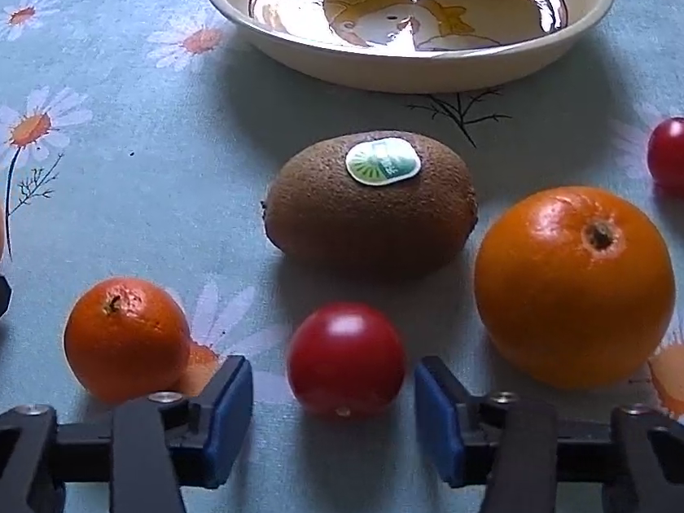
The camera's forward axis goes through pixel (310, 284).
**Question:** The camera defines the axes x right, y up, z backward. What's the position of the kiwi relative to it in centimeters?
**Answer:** (2.2, -0.1, -17.4)

